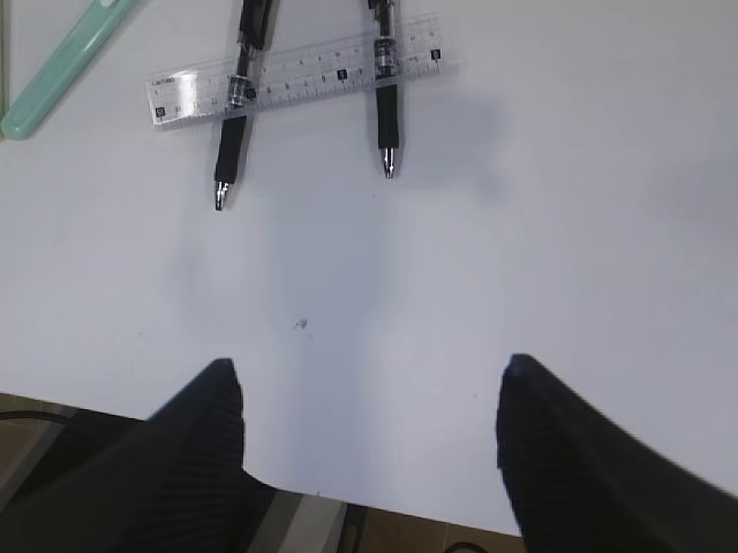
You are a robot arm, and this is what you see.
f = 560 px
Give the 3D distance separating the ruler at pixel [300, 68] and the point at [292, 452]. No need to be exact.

0.22 m

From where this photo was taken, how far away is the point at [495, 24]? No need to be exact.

0.30 m

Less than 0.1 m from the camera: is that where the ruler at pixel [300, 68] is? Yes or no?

no

